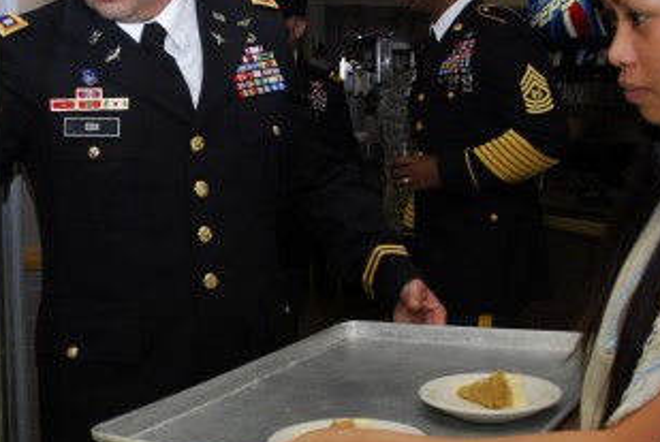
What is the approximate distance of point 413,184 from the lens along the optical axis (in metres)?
3.02

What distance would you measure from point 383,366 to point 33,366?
4.08ft

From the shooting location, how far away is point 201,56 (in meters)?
1.88

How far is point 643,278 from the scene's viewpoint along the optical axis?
1.19m

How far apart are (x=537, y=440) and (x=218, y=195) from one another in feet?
2.83

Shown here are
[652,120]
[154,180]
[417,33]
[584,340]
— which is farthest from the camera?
[417,33]

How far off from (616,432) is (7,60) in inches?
45.8

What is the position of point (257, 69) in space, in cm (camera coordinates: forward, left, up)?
(192, 13, 27)

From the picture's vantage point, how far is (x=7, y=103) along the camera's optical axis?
176 cm

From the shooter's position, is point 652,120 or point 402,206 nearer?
point 652,120

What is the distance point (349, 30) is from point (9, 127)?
13506 millimetres

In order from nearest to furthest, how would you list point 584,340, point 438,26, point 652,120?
point 652,120 < point 584,340 < point 438,26

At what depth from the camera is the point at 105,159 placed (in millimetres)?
1771

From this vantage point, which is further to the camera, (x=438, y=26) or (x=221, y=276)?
(x=438, y=26)

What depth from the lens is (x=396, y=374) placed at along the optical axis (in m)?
1.69

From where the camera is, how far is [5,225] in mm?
2584

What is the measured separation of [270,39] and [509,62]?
116 centimetres

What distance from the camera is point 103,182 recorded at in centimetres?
178

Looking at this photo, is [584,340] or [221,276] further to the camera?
[221,276]

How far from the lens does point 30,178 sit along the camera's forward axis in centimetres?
188

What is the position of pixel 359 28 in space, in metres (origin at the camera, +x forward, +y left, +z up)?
(15.07, -0.40, 2.63)

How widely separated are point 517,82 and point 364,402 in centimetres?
160

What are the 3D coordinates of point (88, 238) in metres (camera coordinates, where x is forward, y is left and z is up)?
(1.78, 0.40, -0.03)
